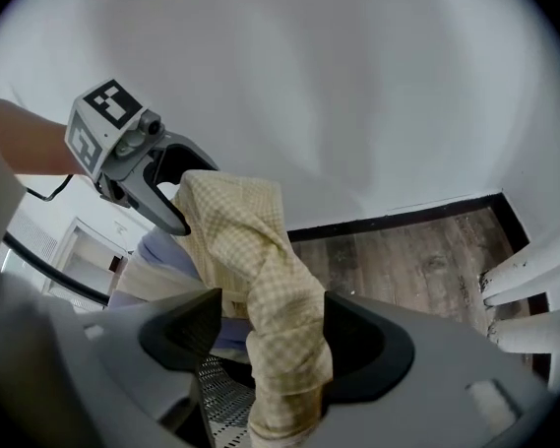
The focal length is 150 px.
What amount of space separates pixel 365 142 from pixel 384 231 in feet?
1.195

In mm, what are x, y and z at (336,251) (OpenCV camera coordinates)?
(201, 99, 512)

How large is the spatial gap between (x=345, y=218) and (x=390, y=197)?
0.473 feet

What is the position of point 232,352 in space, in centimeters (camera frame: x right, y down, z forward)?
(-13.4, 38.2, 34.8)

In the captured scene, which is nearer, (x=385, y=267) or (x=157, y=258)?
(x=157, y=258)

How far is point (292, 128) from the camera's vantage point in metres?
0.241

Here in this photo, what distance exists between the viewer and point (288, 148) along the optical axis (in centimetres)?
27.5

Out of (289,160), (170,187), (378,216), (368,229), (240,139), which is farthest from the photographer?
(368,229)

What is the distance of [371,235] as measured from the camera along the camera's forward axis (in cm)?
48.9

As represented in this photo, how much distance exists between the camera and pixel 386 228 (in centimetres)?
47.8

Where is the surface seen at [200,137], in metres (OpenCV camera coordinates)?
(-0.160, -0.175, 0.249)

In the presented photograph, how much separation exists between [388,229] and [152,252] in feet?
2.310

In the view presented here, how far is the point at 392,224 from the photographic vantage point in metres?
0.455

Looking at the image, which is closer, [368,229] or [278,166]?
[278,166]

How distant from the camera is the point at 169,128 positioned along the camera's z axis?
225 mm

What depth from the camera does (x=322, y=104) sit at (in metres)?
0.201

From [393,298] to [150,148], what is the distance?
662 mm

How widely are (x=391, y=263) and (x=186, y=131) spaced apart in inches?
26.51

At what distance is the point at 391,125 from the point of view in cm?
21.0

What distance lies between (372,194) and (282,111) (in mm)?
306

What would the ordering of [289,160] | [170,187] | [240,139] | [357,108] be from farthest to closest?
[170,187]
[289,160]
[240,139]
[357,108]

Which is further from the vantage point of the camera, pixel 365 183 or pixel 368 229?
pixel 368 229

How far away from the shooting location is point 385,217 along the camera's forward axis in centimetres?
43.0
